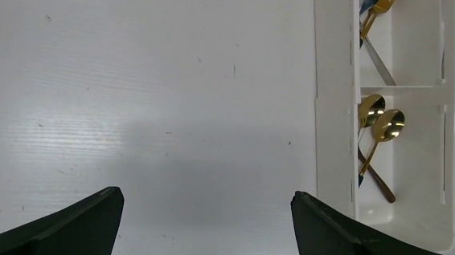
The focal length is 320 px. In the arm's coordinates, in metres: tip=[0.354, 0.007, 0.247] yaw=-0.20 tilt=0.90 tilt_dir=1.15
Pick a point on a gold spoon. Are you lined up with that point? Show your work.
Gold spoon: pixel (390, 123)
Spot straight below the gripper: (162, 171)
Gap right in the image ≈ 0.289 m
Gap up in the image ≈ 0.062 m
Image right, in the arm's axes = (cos(yaw), sin(yaw)) = (cos(-0.20), sin(-0.20)) = (0.980, -0.199)
Image up, in the arm's axes = (-sin(yaw), cos(yaw)) = (0.199, 0.980)
Move = gap right · image right + gap up · image up = 0.289 · (0.980, -0.199) + 0.062 · (0.199, 0.980) = (0.296, 0.003) m
Goal = tip + move = (0.354, 0.007) + (0.296, 0.003) = (0.650, 0.010) m
Length of the move = √(0.296² + 0.003²) = 0.296 m
Lined up (within 0.02 m)? 0.296 ≥ 0.02, so no
